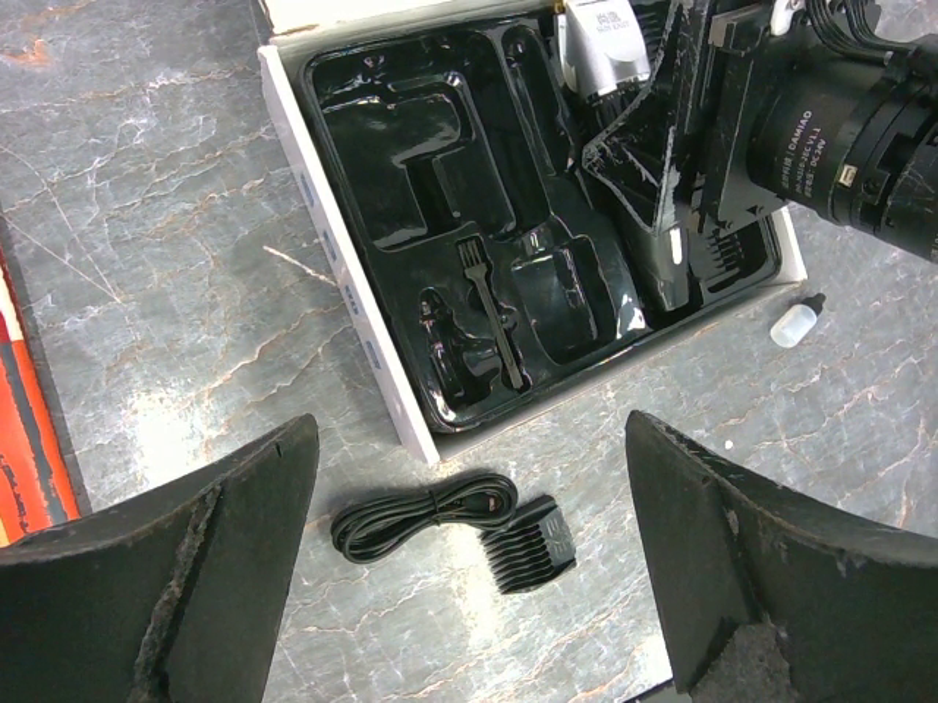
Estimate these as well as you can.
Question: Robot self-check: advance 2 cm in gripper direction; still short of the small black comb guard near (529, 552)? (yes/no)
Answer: Yes

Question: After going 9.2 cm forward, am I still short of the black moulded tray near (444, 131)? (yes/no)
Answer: Yes

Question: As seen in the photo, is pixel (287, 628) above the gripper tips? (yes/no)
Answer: No.

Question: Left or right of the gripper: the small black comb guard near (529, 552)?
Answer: Right, I think.

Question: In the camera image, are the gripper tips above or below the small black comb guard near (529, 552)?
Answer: In the camera image, the gripper tips are above the small black comb guard near (529, 552).

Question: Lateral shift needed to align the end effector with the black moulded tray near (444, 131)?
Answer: Best guess: 1.7 cm to the left.

